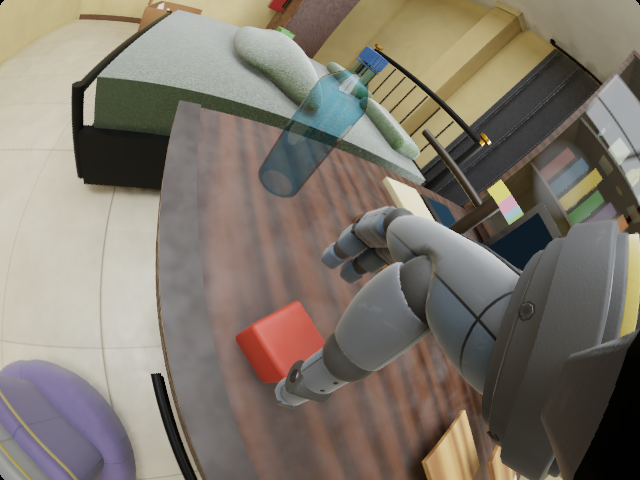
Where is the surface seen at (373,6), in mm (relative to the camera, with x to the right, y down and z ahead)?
(937, -4090, 2688)

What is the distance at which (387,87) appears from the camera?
314.8 cm

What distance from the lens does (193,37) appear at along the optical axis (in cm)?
93.0

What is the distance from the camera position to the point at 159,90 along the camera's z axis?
58.6cm

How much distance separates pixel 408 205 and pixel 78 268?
118.7cm

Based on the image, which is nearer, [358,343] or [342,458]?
[358,343]

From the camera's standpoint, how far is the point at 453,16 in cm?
206.4

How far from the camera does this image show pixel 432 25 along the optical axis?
2.370 meters

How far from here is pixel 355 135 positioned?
1.279 meters

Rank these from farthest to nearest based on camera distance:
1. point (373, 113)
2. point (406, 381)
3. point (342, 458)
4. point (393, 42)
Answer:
point (393, 42)
point (373, 113)
point (406, 381)
point (342, 458)

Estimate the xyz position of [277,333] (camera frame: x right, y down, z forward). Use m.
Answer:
(-0.031, 0.069, 0.165)

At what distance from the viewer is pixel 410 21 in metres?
2.654

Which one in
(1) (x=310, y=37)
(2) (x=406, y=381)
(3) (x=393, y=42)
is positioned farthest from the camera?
(3) (x=393, y=42)

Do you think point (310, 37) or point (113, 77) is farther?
point (310, 37)

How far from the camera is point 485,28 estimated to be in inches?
62.13

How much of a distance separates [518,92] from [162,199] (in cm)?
305.8

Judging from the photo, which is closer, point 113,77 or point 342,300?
point 342,300

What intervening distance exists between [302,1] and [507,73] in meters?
2.593

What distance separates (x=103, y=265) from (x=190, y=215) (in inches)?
34.45

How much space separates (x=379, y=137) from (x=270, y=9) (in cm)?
321.3

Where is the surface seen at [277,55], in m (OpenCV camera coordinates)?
(-0.237, -1.030, 1.044)

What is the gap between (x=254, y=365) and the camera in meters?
0.176

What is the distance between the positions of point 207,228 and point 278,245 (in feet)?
0.278
